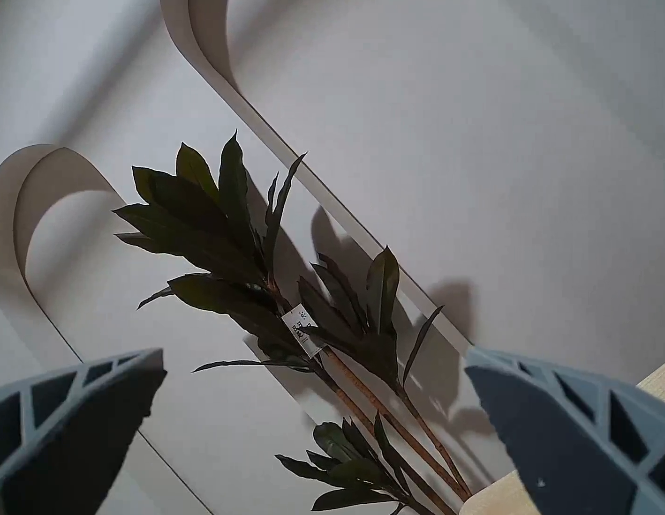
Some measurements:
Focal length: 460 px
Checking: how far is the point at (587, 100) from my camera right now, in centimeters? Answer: Approx. 124.9 centimeters
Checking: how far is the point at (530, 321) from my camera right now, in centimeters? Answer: Approx. 141.3 centimeters
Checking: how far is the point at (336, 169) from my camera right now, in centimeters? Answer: Approx. 147.2 centimeters
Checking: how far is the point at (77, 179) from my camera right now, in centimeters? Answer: Approx. 170.7 centimeters
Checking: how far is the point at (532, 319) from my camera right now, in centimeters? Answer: Approx. 141.1 centimeters
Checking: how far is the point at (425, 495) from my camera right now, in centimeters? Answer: Approx. 137.3 centimeters
